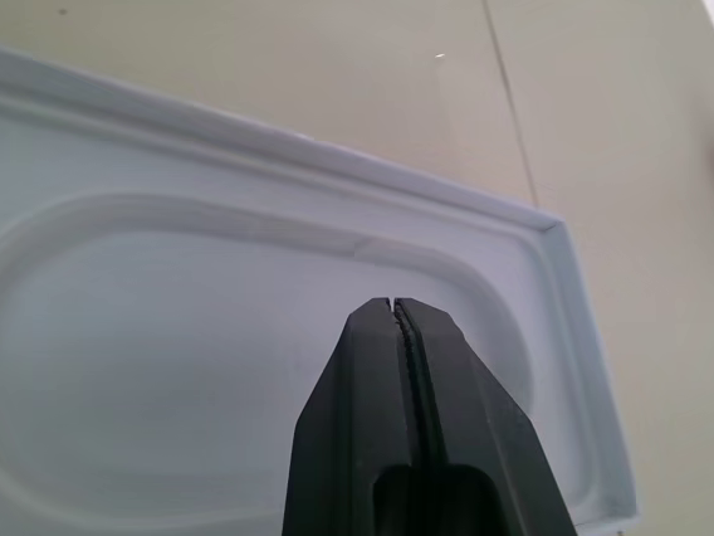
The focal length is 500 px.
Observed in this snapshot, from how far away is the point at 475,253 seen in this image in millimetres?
169

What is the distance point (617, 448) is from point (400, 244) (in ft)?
0.352

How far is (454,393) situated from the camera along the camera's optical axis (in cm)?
6.6

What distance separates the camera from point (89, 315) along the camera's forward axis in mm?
98

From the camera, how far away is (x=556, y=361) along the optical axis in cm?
17.0

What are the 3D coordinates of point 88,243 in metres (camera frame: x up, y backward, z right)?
(0.005, -0.101, -0.056)

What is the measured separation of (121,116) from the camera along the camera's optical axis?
0.358ft

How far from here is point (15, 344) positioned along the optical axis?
3.52 inches

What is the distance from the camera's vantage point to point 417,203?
0.527ft

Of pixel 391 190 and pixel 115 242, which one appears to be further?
pixel 391 190

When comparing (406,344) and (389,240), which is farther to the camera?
(389,240)

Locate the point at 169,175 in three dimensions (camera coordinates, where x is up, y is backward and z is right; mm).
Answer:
(21, -113, -43)

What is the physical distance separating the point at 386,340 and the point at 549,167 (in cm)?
19.1

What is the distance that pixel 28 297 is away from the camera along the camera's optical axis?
0.093m

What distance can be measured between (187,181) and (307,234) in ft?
0.104

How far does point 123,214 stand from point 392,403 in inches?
2.95

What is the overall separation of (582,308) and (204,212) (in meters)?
0.140

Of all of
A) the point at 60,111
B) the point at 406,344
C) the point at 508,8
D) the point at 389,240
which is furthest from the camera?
the point at 508,8

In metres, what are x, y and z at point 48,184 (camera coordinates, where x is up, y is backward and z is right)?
(0.017, -0.099, -0.062)

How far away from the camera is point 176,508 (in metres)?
0.088

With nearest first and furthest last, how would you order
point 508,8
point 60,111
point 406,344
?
1. point 406,344
2. point 60,111
3. point 508,8

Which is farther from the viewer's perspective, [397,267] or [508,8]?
[508,8]

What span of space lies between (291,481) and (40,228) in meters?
0.073
